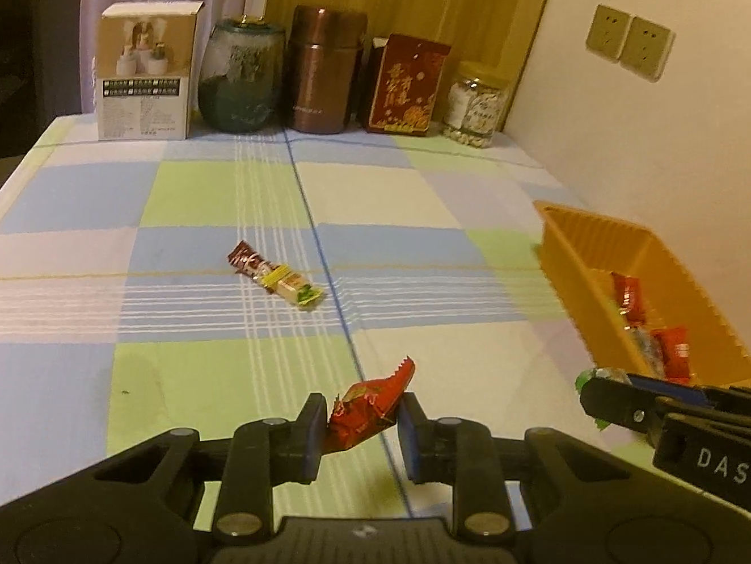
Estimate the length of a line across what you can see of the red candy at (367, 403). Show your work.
Real size ≈ 2.1 cm
Edges: (356, 382), (382, 431)
Size in pixels = sqrt((382 - 356)^2 + (431 - 382)^2) = 55 px
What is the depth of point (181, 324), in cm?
30.3
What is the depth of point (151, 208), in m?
0.401
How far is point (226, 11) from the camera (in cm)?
112.4
